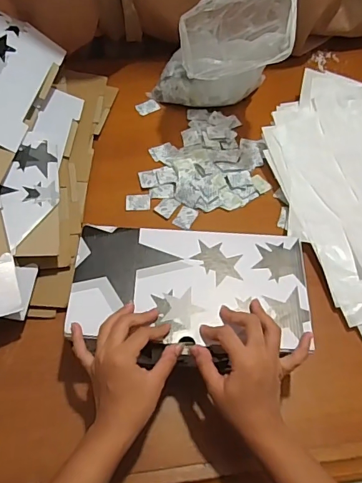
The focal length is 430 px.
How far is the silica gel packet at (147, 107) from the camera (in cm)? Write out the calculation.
Edge pixels: (137, 112), (158, 103)
Real size ≈ 4.4 cm
Size in the image = sqrt((158 - 137)^2 + (112 - 103)^2) = 23 px
Distance = focal length * real size / size in the image = 430 * 4.4 / 23 = 82.3 cm
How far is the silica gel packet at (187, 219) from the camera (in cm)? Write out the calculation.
Edge pixels: (192, 208), (179, 228)
Real size ≈ 3.7 cm
Size in the image = sqrt((192 - 179)^2 + (228 - 208)^2) = 24 px
Distance = focal length * real size / size in the image = 430 * 3.7 / 24 = 66.3 cm
